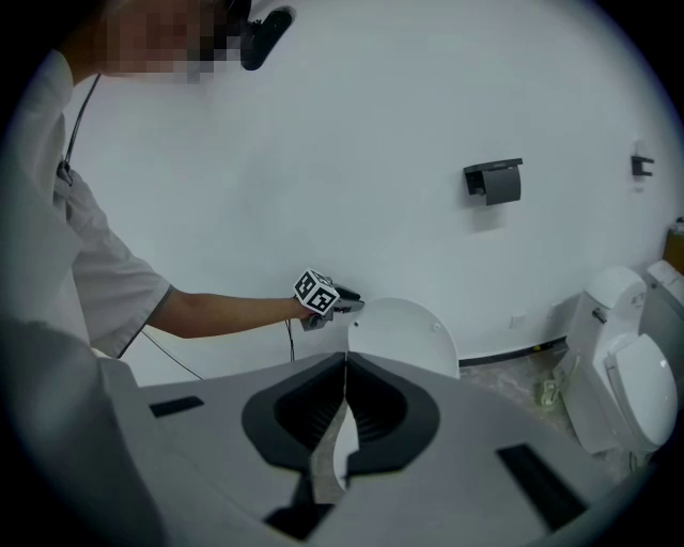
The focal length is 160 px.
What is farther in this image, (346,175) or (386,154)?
(346,175)

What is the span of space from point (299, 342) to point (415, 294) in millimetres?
782

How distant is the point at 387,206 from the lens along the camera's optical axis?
1.905 ft

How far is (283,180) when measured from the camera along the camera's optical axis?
653mm

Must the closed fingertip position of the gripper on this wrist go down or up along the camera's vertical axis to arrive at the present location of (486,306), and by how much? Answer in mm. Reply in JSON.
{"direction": "down", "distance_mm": 100}

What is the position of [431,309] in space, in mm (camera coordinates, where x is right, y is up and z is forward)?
(414, -173, 719)

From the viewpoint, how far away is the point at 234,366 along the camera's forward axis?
2.035 ft

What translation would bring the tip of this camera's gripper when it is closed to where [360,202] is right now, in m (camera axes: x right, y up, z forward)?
(0.067, 0.333, 0.499)

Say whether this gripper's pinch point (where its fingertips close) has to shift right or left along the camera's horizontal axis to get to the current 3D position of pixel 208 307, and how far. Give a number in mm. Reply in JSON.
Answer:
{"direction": "left", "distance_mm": 271}

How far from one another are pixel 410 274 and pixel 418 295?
0.12 meters

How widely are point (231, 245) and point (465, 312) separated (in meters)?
1.20

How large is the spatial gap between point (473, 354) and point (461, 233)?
2.451 ft

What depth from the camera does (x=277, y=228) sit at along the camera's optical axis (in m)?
0.79

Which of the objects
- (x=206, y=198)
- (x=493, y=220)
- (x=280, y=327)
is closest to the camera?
(x=493, y=220)

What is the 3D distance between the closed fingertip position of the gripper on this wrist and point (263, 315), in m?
0.29

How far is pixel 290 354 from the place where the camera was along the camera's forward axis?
0.91 metres

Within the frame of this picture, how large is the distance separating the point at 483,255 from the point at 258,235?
1.11 m

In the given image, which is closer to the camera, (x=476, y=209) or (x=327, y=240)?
(x=476, y=209)

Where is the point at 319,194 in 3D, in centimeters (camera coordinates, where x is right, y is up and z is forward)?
(-11.2, 33.3, 64.1)

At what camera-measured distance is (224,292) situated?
2.150 ft

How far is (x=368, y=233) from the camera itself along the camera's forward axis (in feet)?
2.16

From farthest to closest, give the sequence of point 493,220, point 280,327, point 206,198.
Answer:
point 280,327, point 206,198, point 493,220

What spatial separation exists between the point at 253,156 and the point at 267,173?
0.13m

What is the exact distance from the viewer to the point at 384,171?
52.2 centimetres

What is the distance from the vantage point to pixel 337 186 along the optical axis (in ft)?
1.97

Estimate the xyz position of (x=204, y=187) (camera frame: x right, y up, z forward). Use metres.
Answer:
(-0.698, 0.427, 0.595)

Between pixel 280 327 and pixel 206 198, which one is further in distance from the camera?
pixel 280 327
